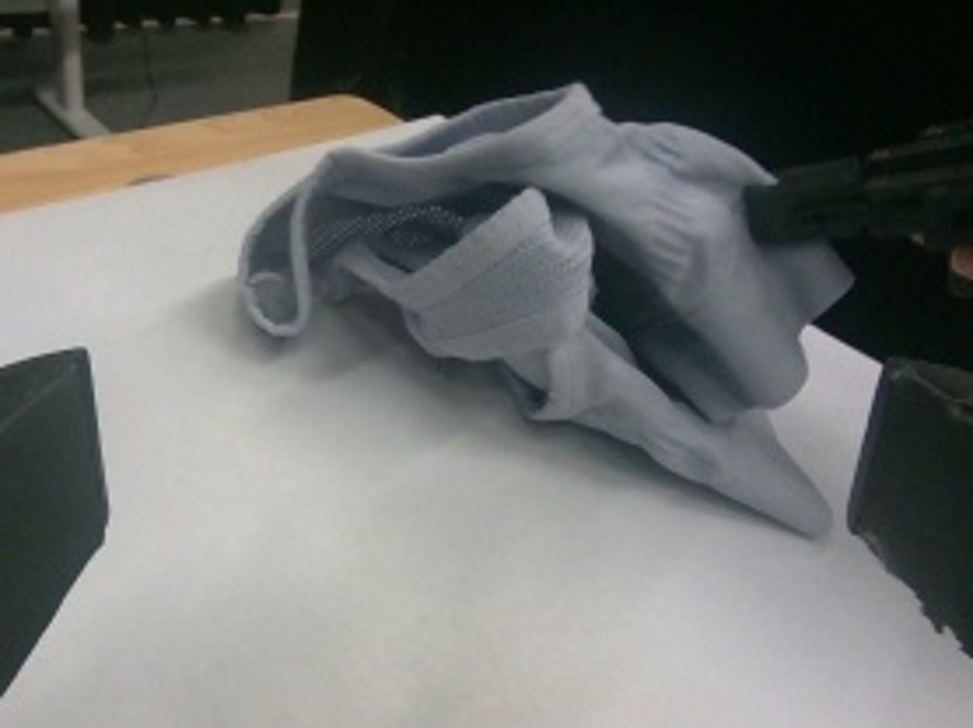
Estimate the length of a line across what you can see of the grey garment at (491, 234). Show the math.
Physical size ≈ 21.4 cm
Endpoints: (317, 169), (799, 350)
Size in the image = √((799 − 317)² + (350 − 169)²) = 515 px
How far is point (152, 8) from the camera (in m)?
2.26
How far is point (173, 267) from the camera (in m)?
0.40
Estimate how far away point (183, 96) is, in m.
2.02
